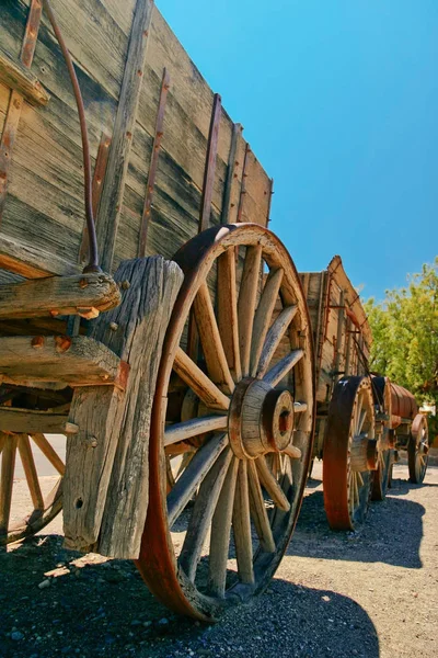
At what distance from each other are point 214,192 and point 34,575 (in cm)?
251

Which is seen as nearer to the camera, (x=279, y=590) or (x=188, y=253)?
(x=188, y=253)

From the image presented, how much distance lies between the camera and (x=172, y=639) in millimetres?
2115

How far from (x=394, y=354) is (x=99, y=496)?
20091 mm

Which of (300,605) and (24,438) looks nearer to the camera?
(300,605)

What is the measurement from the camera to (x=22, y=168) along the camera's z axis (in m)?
1.71

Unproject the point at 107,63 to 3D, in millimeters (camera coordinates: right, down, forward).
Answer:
(-438, -1047, 2061)

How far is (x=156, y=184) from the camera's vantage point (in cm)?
242

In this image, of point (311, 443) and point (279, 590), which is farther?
point (311, 443)

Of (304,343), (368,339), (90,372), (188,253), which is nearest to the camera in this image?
(90,372)

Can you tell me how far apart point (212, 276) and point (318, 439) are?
9.41 ft

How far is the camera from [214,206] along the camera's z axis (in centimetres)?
299

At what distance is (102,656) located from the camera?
205 centimetres

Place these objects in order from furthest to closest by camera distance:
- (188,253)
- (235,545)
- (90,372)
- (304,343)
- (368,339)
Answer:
1. (368,339)
2. (304,343)
3. (235,545)
4. (188,253)
5. (90,372)

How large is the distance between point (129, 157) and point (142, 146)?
13cm

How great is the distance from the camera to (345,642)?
2430mm

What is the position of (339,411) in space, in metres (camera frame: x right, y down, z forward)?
(1.06, 0.72, 4.56)

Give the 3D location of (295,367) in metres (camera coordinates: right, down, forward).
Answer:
(0.52, 0.26, 3.55)

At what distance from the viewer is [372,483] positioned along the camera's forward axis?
6.12 metres

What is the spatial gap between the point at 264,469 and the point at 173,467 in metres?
8.70

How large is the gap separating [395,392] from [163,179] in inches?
297

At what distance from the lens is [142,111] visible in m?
2.28

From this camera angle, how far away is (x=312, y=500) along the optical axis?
6.56 metres
